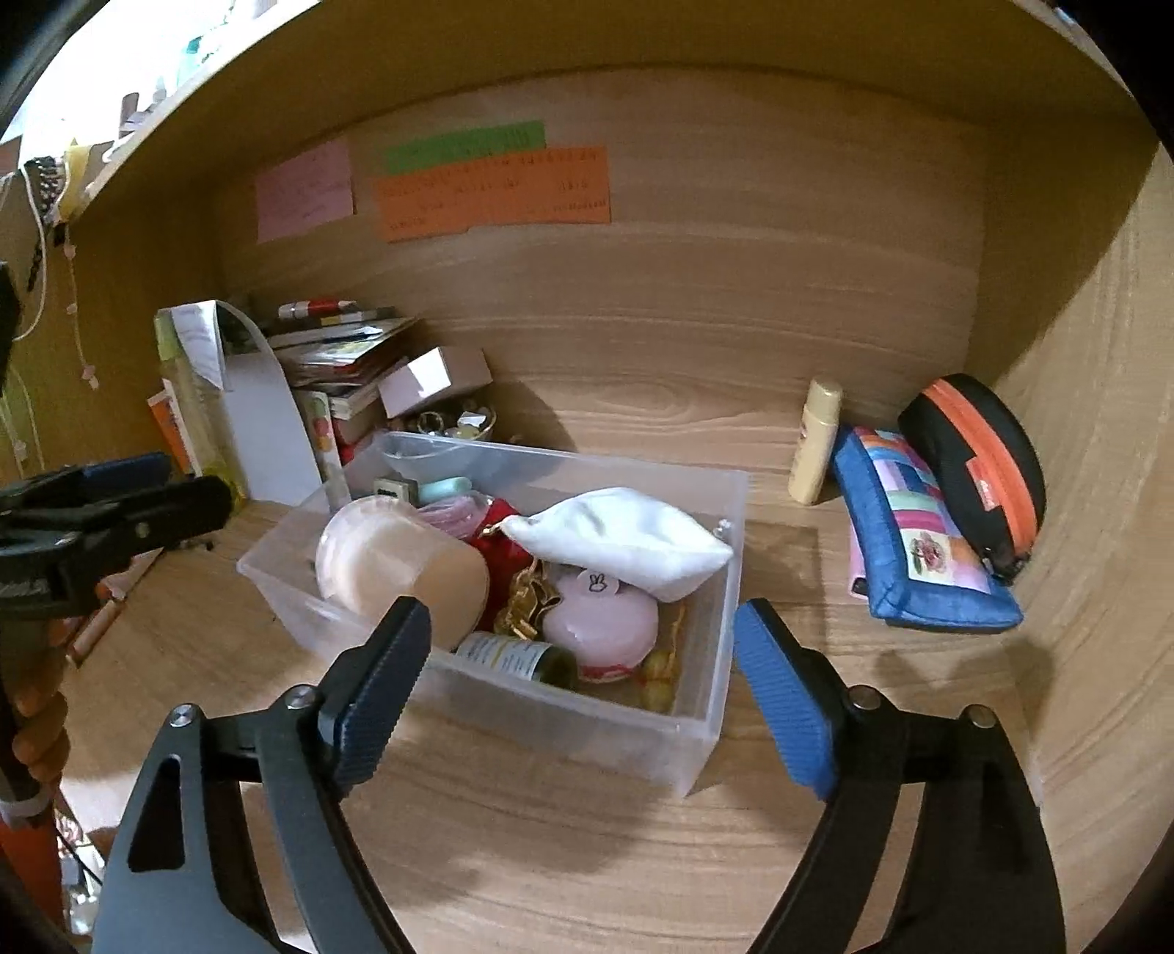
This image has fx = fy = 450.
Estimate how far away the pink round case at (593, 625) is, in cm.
22.3
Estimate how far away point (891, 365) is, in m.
0.301
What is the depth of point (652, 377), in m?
0.366
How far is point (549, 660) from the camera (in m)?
0.187
